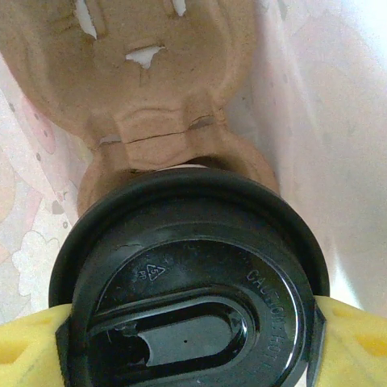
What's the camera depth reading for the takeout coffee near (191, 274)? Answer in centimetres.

7.8cm

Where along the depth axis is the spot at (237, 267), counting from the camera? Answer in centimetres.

7.8cm

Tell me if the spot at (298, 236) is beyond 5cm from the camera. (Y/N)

Y

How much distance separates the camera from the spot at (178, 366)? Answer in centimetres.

8.3cm

